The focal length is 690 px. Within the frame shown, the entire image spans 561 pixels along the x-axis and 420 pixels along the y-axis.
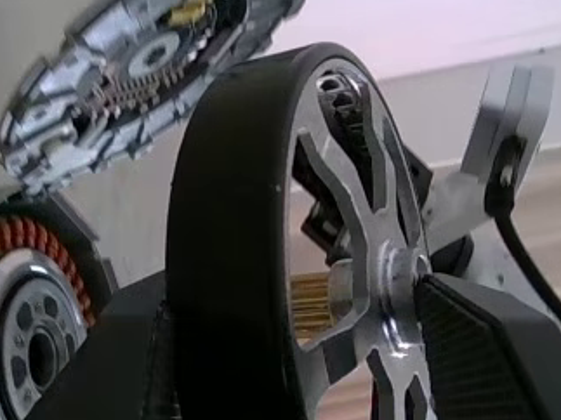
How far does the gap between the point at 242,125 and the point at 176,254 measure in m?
0.020

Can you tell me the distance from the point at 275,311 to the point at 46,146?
10.9 cm

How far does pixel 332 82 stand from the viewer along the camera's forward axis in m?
0.128

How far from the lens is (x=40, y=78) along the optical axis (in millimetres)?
143

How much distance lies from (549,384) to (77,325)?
0.522 feet

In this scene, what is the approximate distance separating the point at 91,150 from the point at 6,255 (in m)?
0.037

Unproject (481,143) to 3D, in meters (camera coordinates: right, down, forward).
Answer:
(0.082, -0.027, 0.288)

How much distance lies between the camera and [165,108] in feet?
0.639

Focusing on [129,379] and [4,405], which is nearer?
[129,379]

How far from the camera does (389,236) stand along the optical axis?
126mm

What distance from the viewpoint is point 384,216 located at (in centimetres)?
12.8

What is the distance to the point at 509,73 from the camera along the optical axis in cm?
29.1

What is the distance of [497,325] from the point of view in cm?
7.8

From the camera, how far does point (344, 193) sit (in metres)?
0.119

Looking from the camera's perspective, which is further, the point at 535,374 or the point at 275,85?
the point at 275,85

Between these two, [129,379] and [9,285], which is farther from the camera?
[9,285]

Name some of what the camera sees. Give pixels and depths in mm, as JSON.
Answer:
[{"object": "spoked rotor", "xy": [346, 335], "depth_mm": 106}]

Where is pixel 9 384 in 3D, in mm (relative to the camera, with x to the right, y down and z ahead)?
(-67, 43, 164)
